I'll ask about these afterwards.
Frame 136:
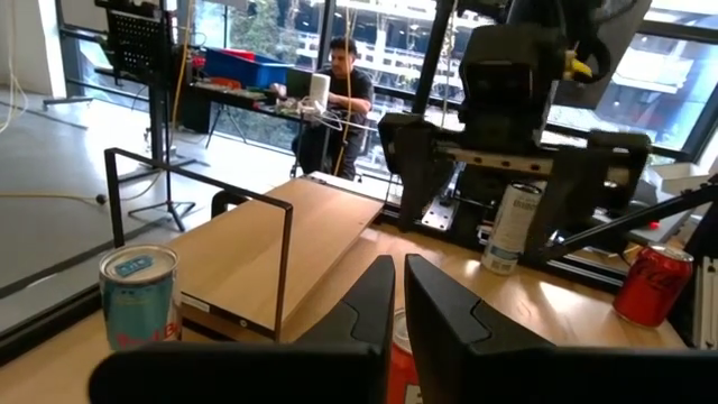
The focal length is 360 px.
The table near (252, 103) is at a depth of 7.1 ft.
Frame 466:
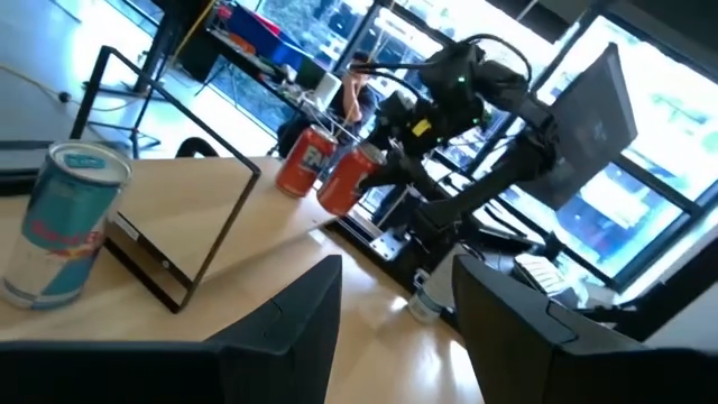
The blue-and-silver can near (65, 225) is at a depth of 0.8 ft.
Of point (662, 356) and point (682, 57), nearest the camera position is point (662, 356).
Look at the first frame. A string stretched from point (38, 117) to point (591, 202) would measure 15.3 ft.
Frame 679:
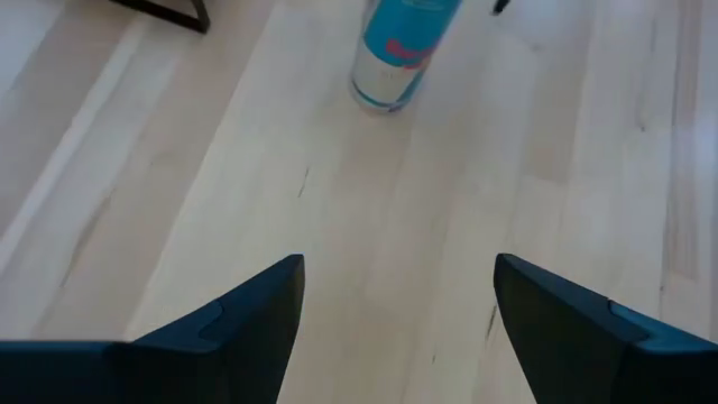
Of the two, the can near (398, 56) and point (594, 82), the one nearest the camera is the can near (398, 56).
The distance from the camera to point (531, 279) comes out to 0.3 ft.
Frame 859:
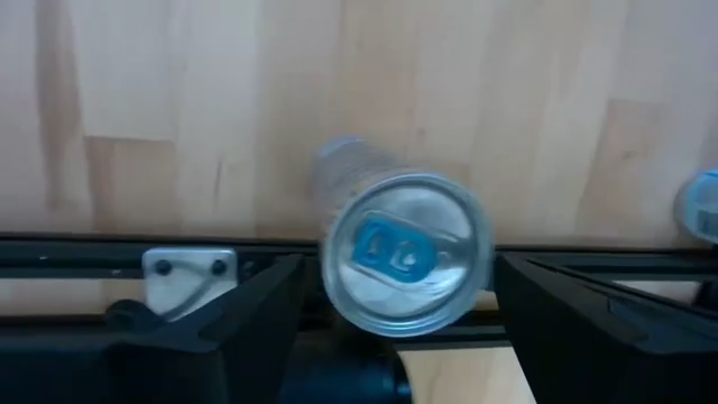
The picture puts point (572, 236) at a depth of 0.9 ft.
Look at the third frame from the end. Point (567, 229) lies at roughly 11.0 ft from the camera.
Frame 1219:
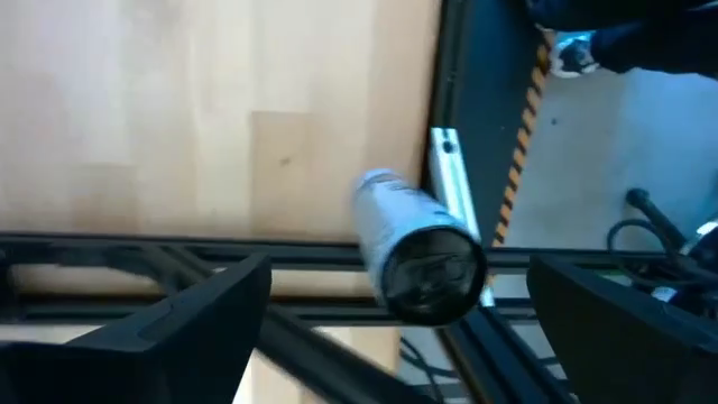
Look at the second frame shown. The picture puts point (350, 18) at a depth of 10.9 ft.
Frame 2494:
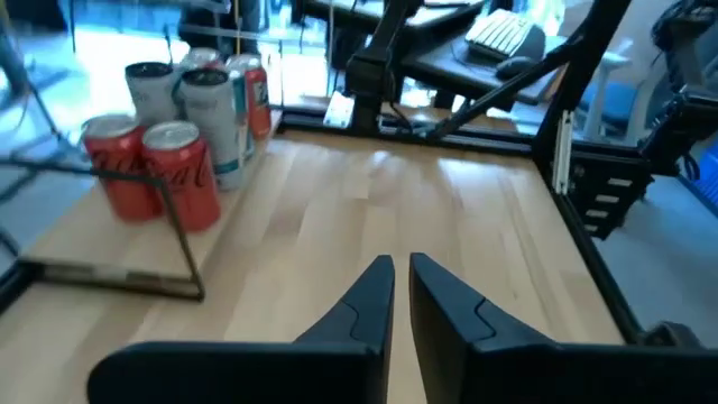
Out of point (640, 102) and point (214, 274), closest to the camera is point (214, 274).
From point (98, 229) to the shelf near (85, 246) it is 0.1 ft.
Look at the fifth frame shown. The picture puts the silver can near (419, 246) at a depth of 0.6 ft.
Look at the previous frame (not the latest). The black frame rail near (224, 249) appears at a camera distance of 1.0 ft.
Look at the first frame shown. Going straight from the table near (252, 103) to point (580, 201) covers 7.2 ft.
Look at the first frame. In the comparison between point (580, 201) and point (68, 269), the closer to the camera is point (580, 201).
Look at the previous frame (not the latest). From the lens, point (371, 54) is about 1.0 ft away.
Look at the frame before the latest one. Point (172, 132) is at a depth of 0.9 ft.
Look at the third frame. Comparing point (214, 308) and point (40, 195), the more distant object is point (40, 195).
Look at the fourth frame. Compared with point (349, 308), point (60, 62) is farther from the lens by 0.3 ft.
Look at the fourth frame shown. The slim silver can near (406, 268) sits 0.4 ft from the camera.
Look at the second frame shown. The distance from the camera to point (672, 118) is 9.7 ft.
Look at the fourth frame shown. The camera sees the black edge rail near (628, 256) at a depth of 0.9 ft.
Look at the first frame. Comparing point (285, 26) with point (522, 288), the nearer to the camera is point (522, 288).
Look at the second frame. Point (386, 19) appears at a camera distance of 10.7 ft.
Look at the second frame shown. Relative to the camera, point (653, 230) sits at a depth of 10.4 ft.
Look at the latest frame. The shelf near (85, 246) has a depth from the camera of 1.3 ft.
